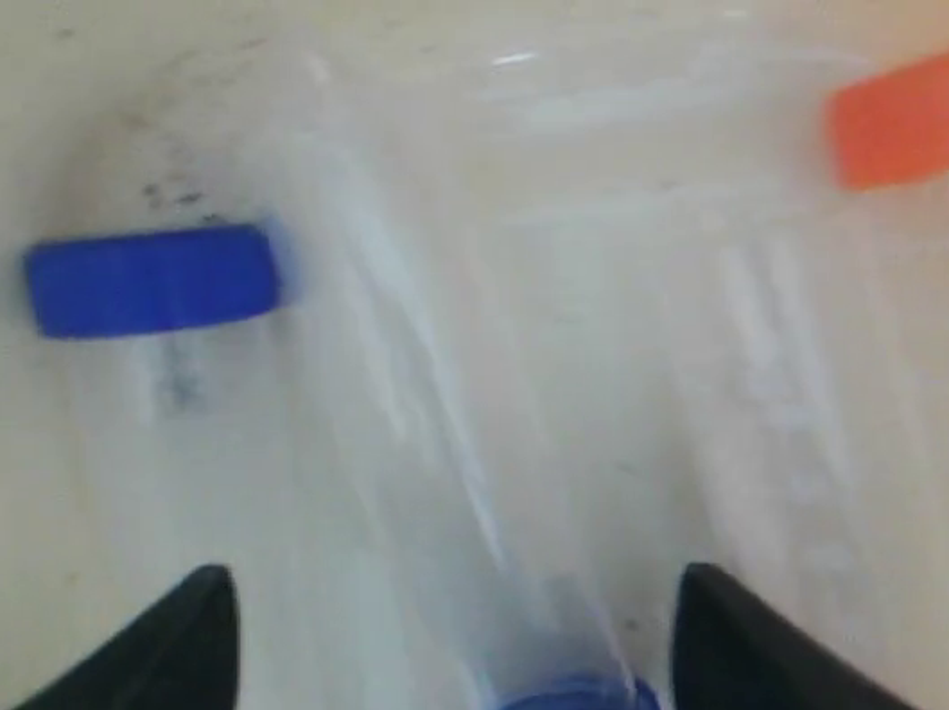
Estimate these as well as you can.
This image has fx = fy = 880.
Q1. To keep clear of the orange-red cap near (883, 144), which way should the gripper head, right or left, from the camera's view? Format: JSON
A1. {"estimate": "left"}

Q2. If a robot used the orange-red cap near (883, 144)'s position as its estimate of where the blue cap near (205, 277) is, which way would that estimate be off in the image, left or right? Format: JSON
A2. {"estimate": "right"}

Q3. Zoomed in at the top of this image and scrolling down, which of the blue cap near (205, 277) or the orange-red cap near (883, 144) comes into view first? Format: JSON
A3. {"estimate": "the orange-red cap"}

